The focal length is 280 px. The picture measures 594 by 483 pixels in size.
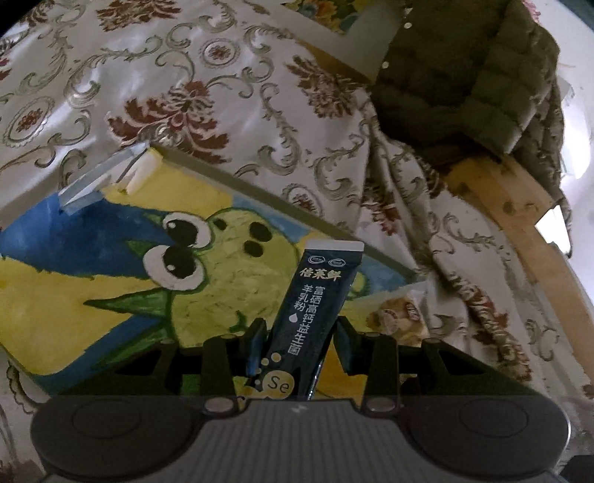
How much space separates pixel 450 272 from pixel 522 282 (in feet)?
0.483

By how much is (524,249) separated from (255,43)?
0.591 m

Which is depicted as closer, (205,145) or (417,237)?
(205,145)

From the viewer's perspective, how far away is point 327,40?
69.7 cm

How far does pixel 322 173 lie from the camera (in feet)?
1.315

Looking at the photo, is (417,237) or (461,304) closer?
(461,304)

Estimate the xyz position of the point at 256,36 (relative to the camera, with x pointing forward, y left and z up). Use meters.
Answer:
(0.377, 0.080, 0.402)

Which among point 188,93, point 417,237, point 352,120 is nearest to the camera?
point 188,93

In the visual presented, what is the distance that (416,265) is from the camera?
1.091ft

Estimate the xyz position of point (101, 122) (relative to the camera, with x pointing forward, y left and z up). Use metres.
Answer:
(0.235, 0.239, 0.162)

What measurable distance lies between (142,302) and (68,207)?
107mm

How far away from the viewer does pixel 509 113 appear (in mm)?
367

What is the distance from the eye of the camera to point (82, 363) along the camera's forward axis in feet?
0.404

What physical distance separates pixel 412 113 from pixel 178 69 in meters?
0.496

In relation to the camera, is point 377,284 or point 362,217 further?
point 362,217

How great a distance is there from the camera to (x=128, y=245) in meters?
0.197

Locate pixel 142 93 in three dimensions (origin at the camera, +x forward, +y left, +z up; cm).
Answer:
(26.9, 20.9, 21.6)

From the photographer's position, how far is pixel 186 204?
25.3 centimetres

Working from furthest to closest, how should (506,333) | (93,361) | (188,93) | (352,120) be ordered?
1. (352,120)
2. (188,93)
3. (506,333)
4. (93,361)

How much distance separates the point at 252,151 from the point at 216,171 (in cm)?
9.3

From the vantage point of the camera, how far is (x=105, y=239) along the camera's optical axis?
0.188 metres

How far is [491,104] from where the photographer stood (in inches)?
15.19

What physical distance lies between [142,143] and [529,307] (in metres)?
0.553
